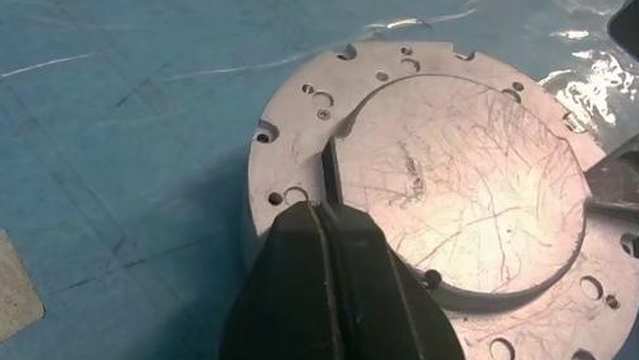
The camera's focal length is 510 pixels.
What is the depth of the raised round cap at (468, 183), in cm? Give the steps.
True size ≈ 6.0 cm
Edge pixels: (373, 93), (563, 274)
Size in pixels = sqrt((563 - 373)^2 + (274 - 93)^2) = 262 px
Distance from the camera = focal length * true size / size in pixels = 510 * 6.0 / 262 = 11.7 cm
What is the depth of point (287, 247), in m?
0.077
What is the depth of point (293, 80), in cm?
13.7
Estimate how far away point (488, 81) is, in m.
0.146
